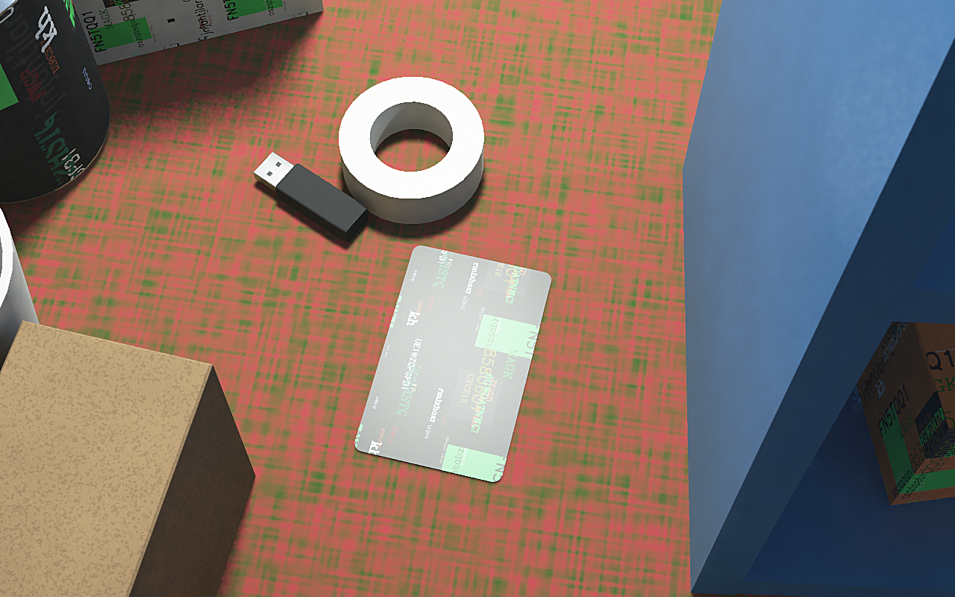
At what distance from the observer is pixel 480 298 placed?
550 mm

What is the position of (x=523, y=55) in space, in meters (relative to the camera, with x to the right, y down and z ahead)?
(0.019, -0.099, 0.601)

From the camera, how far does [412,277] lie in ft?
1.817

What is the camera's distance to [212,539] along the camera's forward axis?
1.566 feet

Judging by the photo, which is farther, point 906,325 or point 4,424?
point 906,325

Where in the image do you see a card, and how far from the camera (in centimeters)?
(454, 364), 53.7 centimeters

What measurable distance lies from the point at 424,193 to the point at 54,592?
213 millimetres

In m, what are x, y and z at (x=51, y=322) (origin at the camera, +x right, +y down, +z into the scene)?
(-0.158, 0.009, 0.546)

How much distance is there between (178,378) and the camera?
0.430 metres

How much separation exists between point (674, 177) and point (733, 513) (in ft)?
0.608

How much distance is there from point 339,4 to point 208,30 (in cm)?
5.6

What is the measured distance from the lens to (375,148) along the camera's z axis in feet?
1.899

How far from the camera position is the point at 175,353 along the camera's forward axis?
54.0 centimetres

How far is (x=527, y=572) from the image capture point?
503 millimetres

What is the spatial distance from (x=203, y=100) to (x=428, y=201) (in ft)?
0.358

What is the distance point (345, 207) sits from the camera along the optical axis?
558mm

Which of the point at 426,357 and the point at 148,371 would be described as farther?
the point at 426,357

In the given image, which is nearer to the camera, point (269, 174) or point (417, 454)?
point (417, 454)
